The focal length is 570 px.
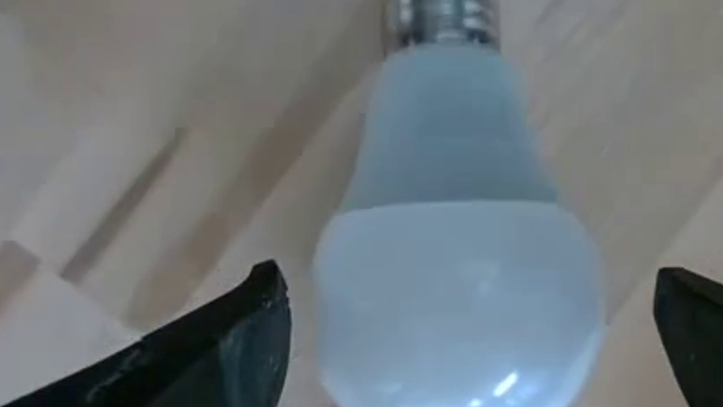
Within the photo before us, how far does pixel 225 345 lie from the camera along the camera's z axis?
0.264ft

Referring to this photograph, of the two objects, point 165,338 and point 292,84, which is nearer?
point 165,338

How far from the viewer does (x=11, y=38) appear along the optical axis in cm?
14.1

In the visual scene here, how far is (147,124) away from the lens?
5.53 inches

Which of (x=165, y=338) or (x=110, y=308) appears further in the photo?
(x=110, y=308)

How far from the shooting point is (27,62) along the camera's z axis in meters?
0.141

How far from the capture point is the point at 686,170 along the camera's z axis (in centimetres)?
13.5

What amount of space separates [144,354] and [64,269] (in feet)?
0.264

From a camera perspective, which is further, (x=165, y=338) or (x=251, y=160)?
(x=251, y=160)

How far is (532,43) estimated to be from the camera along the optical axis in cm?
13.5

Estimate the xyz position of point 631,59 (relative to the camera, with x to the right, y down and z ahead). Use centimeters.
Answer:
(6.6, -3.5, 13.4)

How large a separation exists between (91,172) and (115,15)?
3.7 centimetres

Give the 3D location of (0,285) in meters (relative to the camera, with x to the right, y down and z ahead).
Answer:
(-0.084, 0.019, 0.144)

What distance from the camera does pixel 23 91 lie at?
0.464ft

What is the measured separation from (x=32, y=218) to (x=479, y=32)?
11.2 centimetres

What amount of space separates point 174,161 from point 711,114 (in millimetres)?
131

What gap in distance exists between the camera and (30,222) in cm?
14.3

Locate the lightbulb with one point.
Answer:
[456,284]
